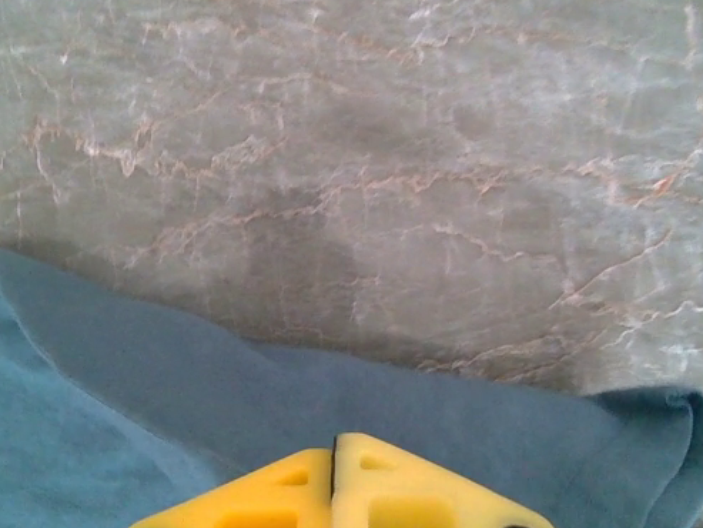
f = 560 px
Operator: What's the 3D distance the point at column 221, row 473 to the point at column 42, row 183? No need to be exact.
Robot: 12 cm
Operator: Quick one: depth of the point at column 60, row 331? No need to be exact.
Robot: 18 cm
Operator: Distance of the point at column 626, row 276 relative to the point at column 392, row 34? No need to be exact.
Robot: 12 cm
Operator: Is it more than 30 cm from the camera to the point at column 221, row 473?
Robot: no
